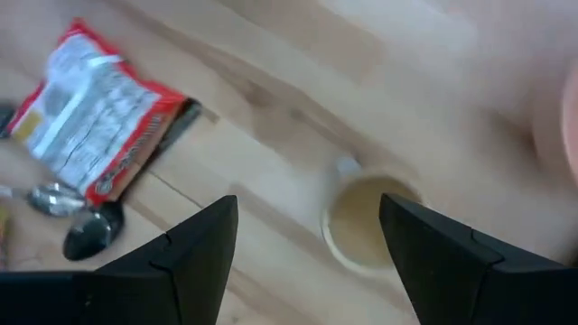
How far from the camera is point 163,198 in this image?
0.968 ft

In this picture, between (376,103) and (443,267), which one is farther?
(376,103)

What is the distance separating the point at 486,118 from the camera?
24.2 centimetres

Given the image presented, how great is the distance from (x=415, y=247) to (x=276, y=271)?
0.216m

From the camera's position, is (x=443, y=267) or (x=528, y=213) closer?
(x=443, y=267)

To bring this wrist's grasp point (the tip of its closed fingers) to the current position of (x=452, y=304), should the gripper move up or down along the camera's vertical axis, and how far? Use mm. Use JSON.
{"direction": "down", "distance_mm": 18}

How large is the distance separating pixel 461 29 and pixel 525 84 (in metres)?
0.068

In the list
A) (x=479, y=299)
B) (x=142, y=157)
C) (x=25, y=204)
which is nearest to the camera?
(x=479, y=299)

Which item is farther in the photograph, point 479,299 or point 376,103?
point 376,103

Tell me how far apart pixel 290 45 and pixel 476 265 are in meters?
0.237

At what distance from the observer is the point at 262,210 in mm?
280

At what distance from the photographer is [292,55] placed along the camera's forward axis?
0.861ft

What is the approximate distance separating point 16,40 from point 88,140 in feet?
0.498

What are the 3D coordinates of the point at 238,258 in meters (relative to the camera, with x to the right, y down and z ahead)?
(-0.048, 0.096, 0.288)

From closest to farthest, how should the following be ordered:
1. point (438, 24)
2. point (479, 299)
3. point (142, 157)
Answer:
point (479, 299) → point (438, 24) → point (142, 157)

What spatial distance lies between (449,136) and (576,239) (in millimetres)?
132

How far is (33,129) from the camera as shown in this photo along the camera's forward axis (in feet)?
0.892

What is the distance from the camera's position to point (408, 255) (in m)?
0.095

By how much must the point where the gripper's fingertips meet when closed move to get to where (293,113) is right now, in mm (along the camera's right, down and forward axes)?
(-6, -62, 158)

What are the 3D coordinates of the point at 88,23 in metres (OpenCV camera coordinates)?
(-0.200, -0.138, 0.291)

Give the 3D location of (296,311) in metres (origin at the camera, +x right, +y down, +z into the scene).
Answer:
(0.009, 0.145, 0.284)

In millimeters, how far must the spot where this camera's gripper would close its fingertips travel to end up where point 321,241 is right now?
175

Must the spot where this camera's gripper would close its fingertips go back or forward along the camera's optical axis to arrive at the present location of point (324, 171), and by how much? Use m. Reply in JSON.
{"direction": "forward", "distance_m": 0.158}

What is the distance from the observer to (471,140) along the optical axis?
0.804 ft

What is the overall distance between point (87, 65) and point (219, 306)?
0.261 metres

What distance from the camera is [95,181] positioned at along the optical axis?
0.276 m

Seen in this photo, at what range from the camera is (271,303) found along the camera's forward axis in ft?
0.943
